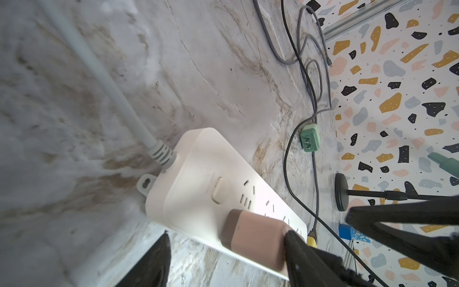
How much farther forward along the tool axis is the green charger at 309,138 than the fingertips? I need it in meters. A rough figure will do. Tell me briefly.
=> Close to 0.22 meters.
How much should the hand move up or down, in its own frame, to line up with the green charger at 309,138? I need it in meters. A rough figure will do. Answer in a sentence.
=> The gripper's vertical error to the green charger at 309,138, expressed in its own frame, is 0.03 meters down.
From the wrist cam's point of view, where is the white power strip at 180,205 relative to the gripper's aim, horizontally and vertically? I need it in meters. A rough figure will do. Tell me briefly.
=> About 0.03 meters to the left and 0.02 meters up.
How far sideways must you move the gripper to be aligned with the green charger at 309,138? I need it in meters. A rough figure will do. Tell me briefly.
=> 0.16 meters to the right or so.
